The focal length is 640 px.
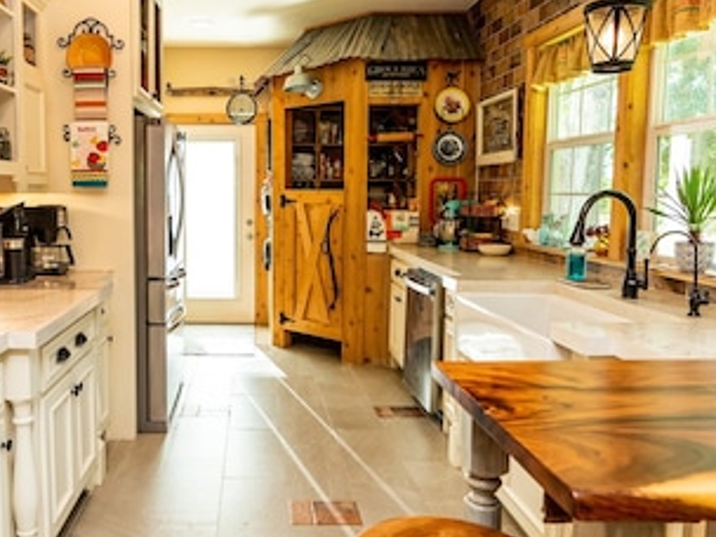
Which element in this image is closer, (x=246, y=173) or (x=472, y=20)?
(x=472, y=20)

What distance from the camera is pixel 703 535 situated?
165 cm

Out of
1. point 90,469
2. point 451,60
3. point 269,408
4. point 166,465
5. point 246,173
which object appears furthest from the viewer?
point 246,173

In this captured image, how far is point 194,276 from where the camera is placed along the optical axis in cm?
625

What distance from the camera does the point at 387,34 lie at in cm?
503

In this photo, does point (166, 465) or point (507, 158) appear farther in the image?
point (507, 158)

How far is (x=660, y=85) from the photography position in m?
3.18

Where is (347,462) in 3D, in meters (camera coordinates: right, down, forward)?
(-0.08, 0.96, 3.23)

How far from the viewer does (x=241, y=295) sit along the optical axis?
20.7 feet

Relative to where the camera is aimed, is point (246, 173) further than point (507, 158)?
Yes

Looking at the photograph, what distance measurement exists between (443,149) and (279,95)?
149cm

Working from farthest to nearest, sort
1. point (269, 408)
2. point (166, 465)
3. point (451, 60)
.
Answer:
point (451, 60) → point (269, 408) → point (166, 465)

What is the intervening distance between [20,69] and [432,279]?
8.03 feet

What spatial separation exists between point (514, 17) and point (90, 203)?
9.92ft

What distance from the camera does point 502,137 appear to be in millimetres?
4664

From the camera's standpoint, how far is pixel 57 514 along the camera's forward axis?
2083 mm

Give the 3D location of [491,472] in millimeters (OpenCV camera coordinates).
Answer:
(272, 445, 1497)

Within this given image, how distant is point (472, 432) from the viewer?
1.49 meters

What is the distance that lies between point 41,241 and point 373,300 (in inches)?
112

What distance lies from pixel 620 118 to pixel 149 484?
280cm

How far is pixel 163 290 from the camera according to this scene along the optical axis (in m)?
3.31

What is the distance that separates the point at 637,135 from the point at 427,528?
2455mm

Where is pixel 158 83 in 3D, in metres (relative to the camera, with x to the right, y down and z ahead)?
(-1.34, -1.23, 4.04)
